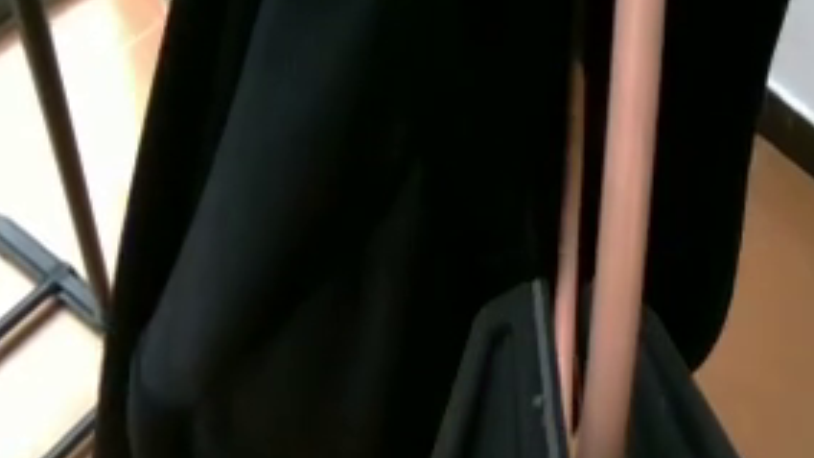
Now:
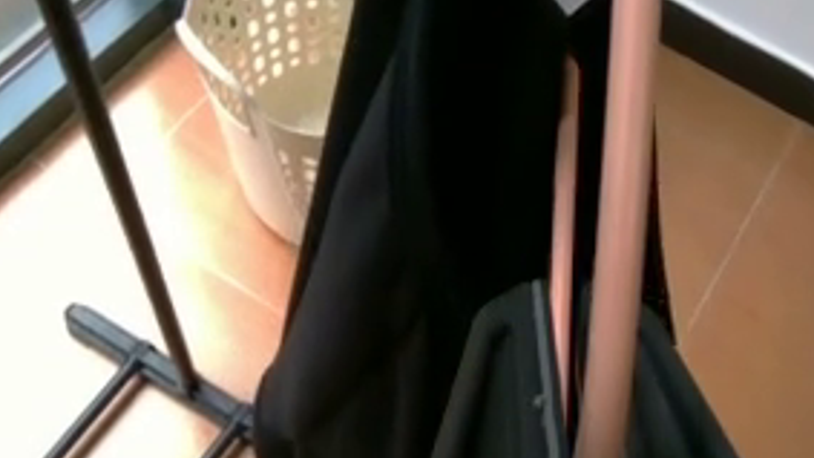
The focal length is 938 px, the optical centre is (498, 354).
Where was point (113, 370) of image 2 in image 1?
[29, 288]
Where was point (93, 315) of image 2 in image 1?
[14, 228]
